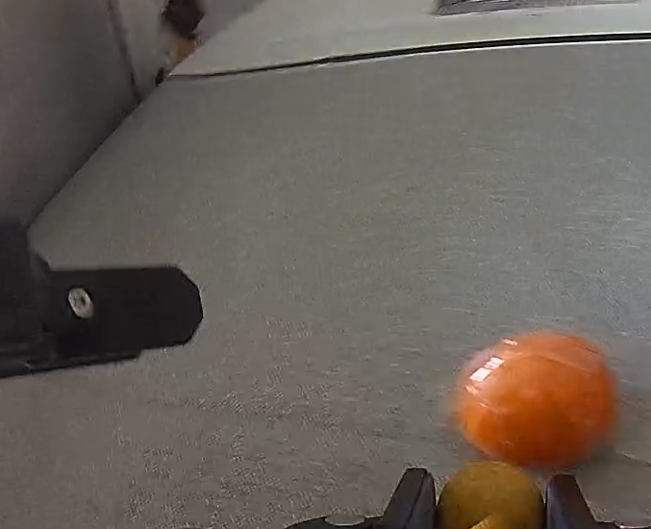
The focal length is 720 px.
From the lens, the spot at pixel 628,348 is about 19.4 cm away.
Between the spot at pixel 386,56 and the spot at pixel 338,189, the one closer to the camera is the spot at pixel 338,189.
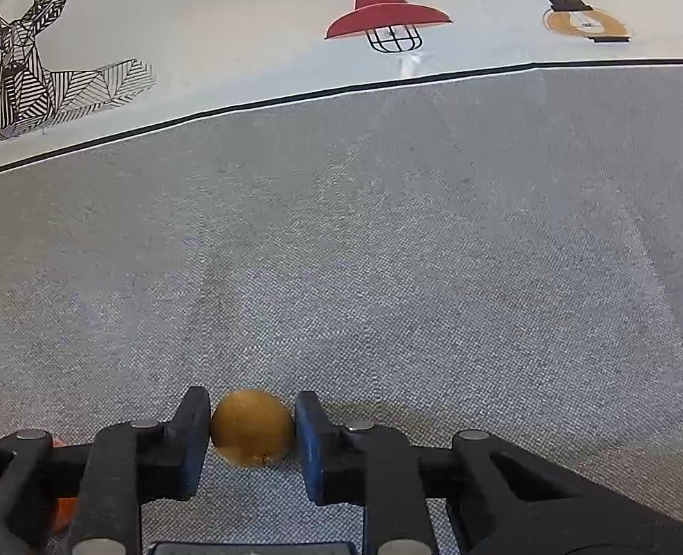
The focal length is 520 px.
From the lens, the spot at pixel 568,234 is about 20.2 cm away.
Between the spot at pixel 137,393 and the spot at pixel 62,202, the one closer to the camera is the spot at pixel 137,393.
